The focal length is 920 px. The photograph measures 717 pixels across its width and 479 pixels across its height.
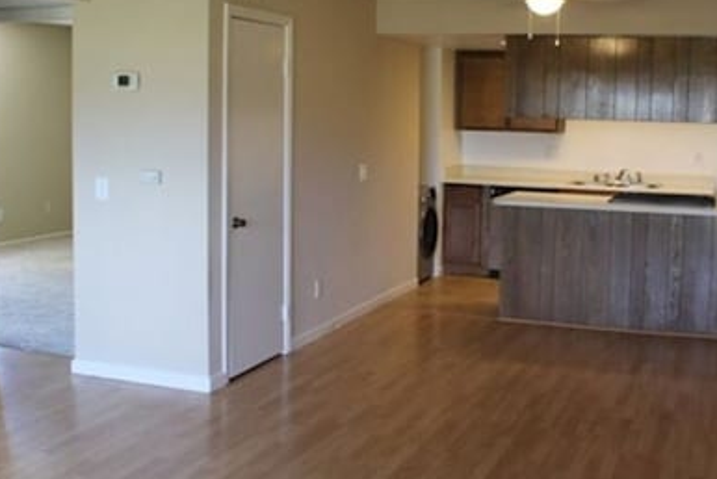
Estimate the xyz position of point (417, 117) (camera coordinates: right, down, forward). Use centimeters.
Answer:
(50, -105, 790)

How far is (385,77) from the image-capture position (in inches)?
280

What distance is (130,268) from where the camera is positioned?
5.16 metres

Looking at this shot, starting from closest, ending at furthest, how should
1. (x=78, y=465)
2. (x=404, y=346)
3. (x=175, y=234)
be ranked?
(x=78, y=465)
(x=175, y=234)
(x=404, y=346)

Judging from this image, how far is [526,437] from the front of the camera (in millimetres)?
4417

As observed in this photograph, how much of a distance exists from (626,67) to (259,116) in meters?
3.09

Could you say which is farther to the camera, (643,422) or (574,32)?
(574,32)

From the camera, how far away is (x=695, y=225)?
6.40 m

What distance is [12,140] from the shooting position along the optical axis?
385 inches

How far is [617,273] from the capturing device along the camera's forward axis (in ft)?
21.7

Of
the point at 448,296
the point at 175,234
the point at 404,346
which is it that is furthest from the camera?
the point at 448,296

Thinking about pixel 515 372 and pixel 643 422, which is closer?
pixel 643 422

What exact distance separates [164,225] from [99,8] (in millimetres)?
1245

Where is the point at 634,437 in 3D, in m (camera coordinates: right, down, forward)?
(1.31, 0.93, 4.42)

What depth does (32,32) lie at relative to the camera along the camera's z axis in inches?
392

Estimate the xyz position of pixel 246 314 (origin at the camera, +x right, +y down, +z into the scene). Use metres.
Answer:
(-0.65, 0.43, 5.38)

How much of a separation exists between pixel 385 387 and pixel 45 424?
1.78 m

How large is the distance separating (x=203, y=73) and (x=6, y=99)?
5697mm

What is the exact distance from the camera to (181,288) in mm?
5026

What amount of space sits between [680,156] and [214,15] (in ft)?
16.5

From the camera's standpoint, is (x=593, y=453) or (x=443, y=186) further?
(x=443, y=186)

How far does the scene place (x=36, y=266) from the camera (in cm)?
872

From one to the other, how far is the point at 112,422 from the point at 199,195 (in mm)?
1215
